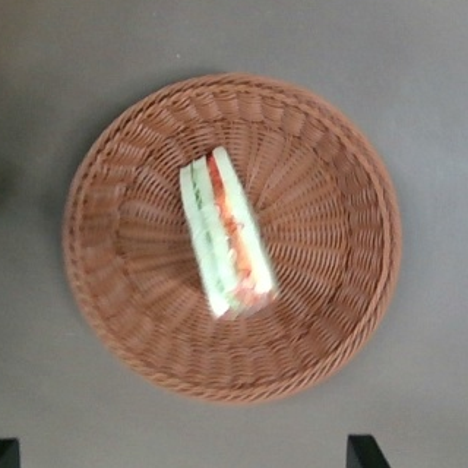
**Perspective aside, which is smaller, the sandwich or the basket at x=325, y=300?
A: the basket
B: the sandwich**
B: the sandwich

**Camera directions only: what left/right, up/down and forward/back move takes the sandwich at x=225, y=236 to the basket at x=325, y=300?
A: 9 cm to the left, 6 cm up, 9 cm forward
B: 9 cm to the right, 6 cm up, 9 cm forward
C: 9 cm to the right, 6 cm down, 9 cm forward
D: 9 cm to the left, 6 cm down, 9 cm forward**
C: 9 cm to the right, 6 cm down, 9 cm forward

